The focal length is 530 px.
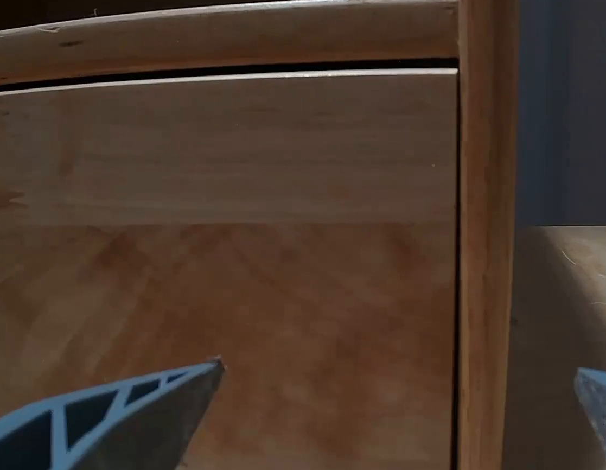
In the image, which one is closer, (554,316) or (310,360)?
(310,360)

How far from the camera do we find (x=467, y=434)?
14.7cm

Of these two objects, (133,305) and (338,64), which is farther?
(133,305)

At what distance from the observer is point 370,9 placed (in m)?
0.12

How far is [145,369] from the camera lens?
0.525ft

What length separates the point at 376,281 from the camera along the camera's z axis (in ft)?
0.45

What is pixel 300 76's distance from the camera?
12.4 cm

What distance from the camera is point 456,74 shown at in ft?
0.38

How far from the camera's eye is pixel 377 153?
0.12 meters

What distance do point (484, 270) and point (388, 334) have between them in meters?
0.03

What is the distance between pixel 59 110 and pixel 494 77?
0.11 meters

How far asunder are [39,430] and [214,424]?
0.09 m

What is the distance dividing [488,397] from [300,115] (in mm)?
92

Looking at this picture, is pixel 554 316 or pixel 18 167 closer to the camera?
pixel 18 167

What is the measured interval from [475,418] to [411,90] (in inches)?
3.67

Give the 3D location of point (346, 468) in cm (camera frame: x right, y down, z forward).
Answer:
(1.2, 7.1, 15.9)

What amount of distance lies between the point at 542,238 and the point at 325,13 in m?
0.38

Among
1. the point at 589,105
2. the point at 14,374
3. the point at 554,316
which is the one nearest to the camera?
the point at 14,374

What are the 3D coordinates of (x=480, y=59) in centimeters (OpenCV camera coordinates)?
(3.9, -4.0, 11.4)

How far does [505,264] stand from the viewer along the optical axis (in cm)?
12.9

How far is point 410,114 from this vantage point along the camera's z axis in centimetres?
12.1

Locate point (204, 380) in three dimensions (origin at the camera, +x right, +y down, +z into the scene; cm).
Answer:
(-2.0, 2.8, 10.5)

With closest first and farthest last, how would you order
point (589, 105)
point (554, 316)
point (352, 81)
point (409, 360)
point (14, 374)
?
point (352, 81), point (409, 360), point (14, 374), point (554, 316), point (589, 105)
